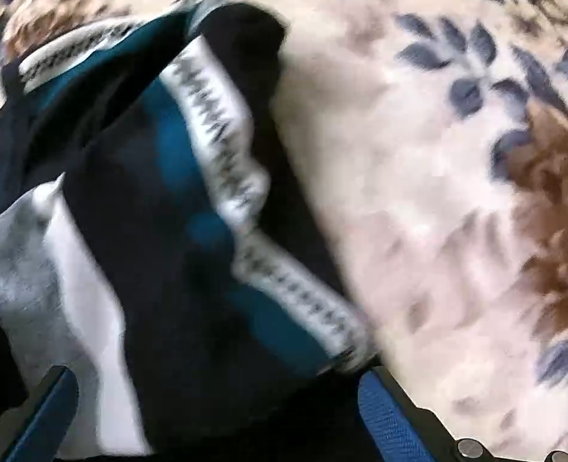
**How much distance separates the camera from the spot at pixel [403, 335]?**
Roughly 173 millimetres from the viewpoint.

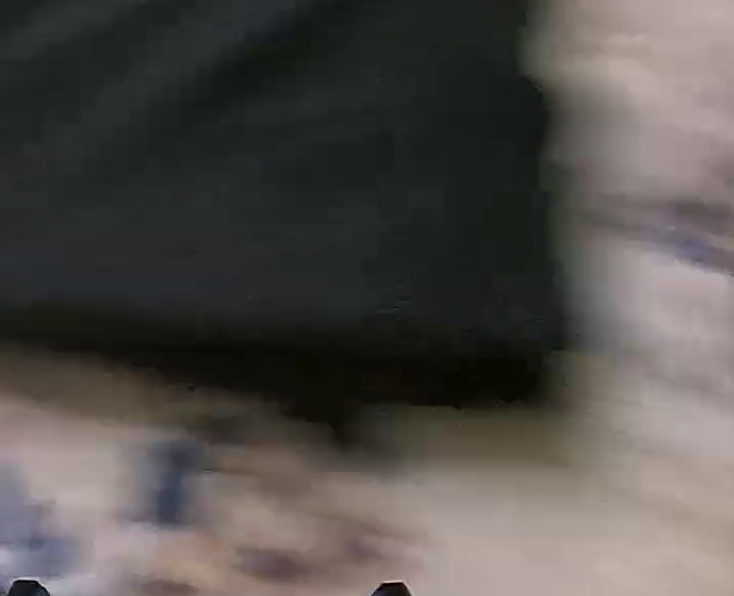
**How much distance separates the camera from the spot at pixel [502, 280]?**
Roughly 223 millimetres from the viewpoint.

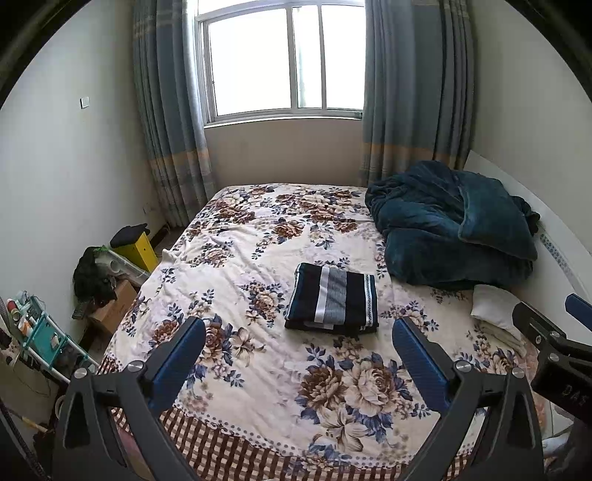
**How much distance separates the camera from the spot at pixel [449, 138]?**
Roughly 1285 millimetres from the viewpoint.

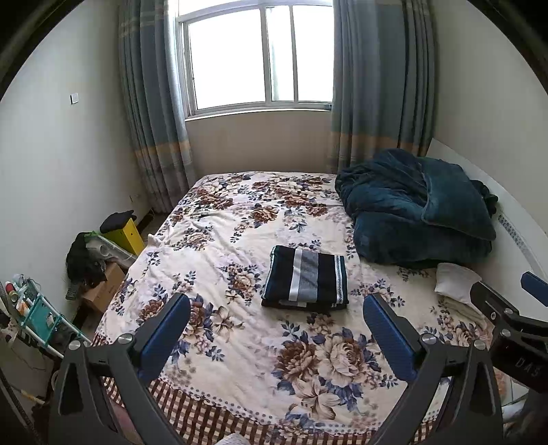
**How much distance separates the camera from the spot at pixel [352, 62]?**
Roughly 1064 millimetres from the viewpoint.

